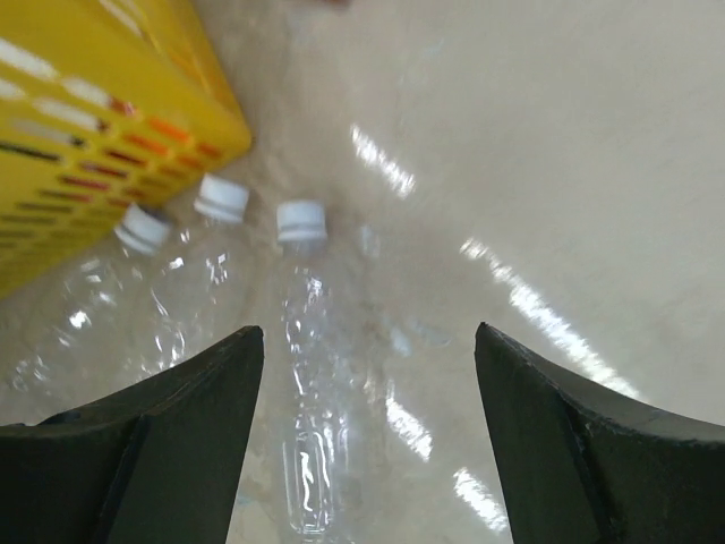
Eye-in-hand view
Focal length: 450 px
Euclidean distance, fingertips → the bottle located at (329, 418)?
around 18.5 cm
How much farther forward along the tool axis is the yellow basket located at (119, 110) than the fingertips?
around 10.3 cm
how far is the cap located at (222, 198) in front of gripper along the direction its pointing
around 13.4 cm
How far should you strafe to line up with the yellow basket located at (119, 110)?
left: 11.2 cm
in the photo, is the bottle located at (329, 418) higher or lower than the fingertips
lower
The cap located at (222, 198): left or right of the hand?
left
